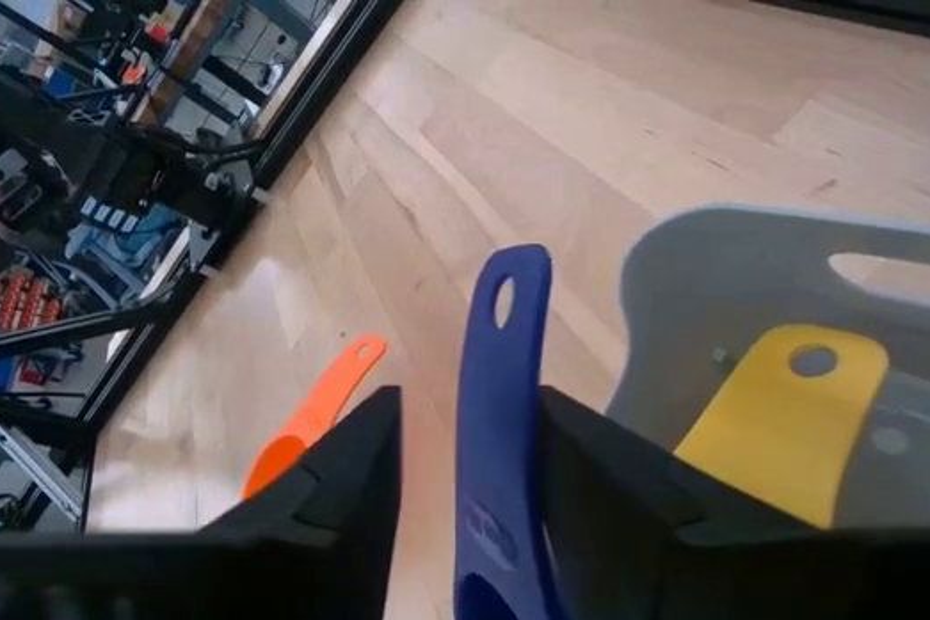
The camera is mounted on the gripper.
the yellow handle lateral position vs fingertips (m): 0.075 to the right
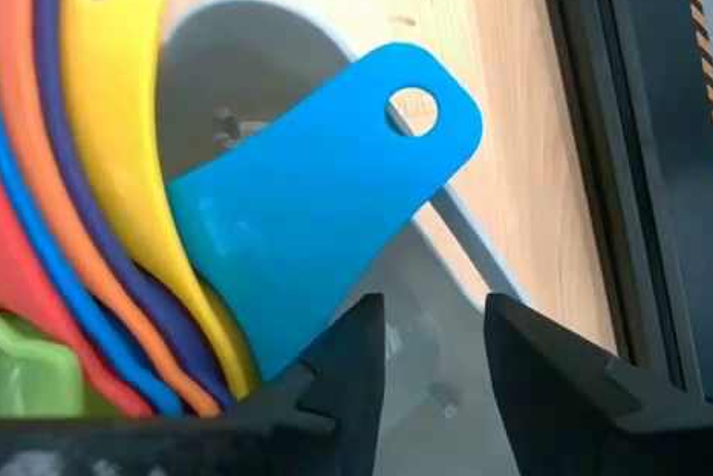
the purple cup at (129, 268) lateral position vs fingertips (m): 0.055 to the left
